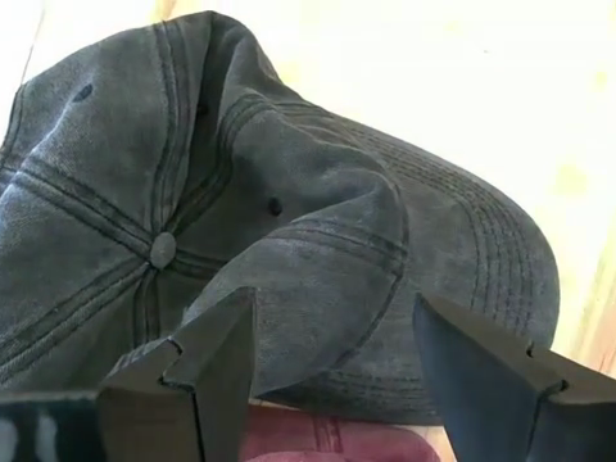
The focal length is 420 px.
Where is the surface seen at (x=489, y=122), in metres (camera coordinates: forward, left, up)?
(0.237, -0.103, 0.062)

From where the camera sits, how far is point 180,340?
0.240 feet

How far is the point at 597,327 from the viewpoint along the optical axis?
0.224m

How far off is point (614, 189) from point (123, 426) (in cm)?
27.8

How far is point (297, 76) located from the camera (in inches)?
9.20

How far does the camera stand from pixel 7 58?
224 millimetres

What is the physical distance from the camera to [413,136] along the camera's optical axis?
0.233 meters

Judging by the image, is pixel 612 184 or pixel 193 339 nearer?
pixel 193 339

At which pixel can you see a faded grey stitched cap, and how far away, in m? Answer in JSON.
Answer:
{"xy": [209, 204], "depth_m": 0.173}

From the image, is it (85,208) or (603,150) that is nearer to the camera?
(85,208)

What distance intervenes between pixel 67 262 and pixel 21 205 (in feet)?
0.078

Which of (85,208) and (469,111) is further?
(469,111)

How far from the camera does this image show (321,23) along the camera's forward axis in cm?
23.9

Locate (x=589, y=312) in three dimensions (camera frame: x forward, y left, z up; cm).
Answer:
(22.5, -15.3, -4.4)

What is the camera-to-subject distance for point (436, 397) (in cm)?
9.3

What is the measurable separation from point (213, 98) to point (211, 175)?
0.032 m

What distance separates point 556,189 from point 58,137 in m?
0.244

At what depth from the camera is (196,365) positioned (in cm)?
6.4
